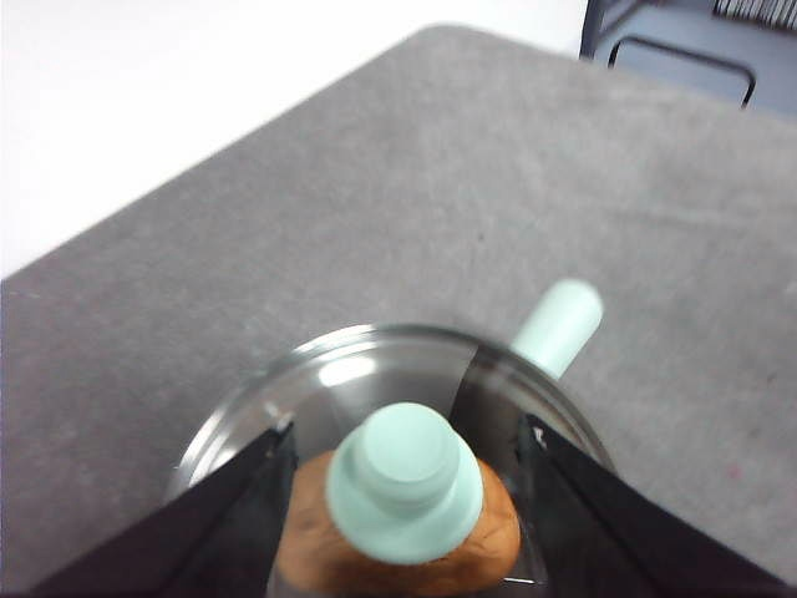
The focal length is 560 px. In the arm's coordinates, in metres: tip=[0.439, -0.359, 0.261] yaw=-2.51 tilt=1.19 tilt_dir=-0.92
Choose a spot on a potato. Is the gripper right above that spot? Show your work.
Potato: at (491, 540)
Spot straight below the gripper: (422, 566)
Error right in the picture ≈ 0.023 m
Error up in the picture ≈ 0.016 m
Picture right, in the arm's axes = (cos(yaw), sin(yaw)) = (cos(-2.51), sin(-2.51)) = (-0.807, -0.590)
Picture up, in the arm's axes = (-sin(yaw), cos(yaw)) = (0.590, -0.807)
Move = error right * picture right + error up * picture up = 0.023 * (-0.807, -0.590) + 0.016 * (0.590, -0.807) = (-0.009, -0.026) m
Target = tip + move = (0.439, -0.359) + (-0.009, -0.026) = (0.430, -0.385) m
Distance to move = sqrt((-0.009)^2 + (-0.026)^2) = 0.028 m
Lined up (within 0.02 m)? 0.028 >= 0.02, so no
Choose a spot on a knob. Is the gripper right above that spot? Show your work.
Knob: at (406, 480)
Spot straight below the gripper: (422, 566)
Error right in the picture ≈ -0.004 m
Error up in the picture ≈ 0.014 m
Picture right, in the arm's axes = (cos(yaw), sin(yaw)) = (cos(-2.51), sin(-2.51)) = (-0.807, -0.590)
Picture up, in the arm's axes = (-sin(yaw), cos(yaw)) = (0.590, -0.807)
Move = error right * picture right + error up * picture up = -0.004 * (-0.807, -0.590) + 0.014 * (0.590, -0.807) = (0.011, -0.009) m
Target = tip + move = (0.439, -0.359) + (0.011, -0.009) = (0.450, -0.368) m
Distance to move = sqrt(0.011^2 + (-0.009)^2) = 0.014 m
Lined up (within 0.02 m)? 0.014 < 0.02, so yes
